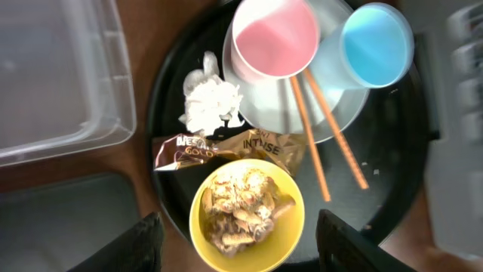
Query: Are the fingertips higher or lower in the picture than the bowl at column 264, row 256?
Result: Higher.
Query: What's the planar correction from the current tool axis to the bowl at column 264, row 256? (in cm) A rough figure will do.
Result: 2 cm right, then 16 cm down.
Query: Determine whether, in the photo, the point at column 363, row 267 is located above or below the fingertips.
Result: Below.
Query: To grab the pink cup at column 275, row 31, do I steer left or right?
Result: Right.
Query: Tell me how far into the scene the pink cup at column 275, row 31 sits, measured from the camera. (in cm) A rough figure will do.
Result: Around 24 cm.
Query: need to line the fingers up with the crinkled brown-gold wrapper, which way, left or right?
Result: Left.
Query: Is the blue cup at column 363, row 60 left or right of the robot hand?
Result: Right.
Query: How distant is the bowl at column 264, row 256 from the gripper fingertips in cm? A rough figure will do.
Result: Around 20 cm.
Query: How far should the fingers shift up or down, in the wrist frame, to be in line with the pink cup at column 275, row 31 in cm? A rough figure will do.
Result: 6 cm up.
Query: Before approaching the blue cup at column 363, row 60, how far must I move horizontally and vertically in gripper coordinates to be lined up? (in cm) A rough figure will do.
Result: 14 cm right, then 3 cm up.
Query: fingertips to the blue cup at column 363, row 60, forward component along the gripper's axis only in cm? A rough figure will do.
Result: Around 21 cm.
